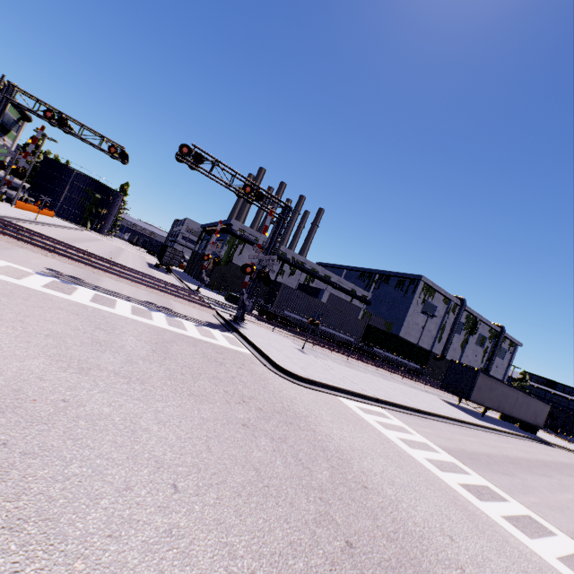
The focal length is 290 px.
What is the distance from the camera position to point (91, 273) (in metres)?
15.5

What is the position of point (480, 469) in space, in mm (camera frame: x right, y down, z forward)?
(6782, 6404, 10070)

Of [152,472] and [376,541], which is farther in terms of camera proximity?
[376,541]

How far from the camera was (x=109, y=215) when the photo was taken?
77.6m

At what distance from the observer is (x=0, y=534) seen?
2359 millimetres

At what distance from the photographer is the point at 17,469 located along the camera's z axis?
2971 millimetres

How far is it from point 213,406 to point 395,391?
15.2 meters

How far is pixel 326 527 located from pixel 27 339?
638cm

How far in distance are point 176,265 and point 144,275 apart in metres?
17.9

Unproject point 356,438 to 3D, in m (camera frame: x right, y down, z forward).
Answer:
(1.94, 4.22, 8.01)

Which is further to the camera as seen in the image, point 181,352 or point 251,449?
point 181,352

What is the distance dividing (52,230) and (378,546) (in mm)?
38082

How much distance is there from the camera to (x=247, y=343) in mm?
14461

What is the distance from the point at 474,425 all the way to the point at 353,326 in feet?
49.8

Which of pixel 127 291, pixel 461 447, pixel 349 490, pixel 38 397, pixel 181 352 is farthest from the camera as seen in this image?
pixel 127 291

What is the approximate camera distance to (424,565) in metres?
4.12

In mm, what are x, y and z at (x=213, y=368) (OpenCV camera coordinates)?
(-2244, 2461, 8703)

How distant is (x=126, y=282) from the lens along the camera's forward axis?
17.2m

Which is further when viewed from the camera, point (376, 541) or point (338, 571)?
point (376, 541)

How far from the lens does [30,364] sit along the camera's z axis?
16.1 ft

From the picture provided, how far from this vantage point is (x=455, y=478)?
321 inches

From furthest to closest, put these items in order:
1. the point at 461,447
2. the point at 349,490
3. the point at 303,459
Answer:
the point at 461,447 > the point at 303,459 > the point at 349,490

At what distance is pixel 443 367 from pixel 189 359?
59.5m
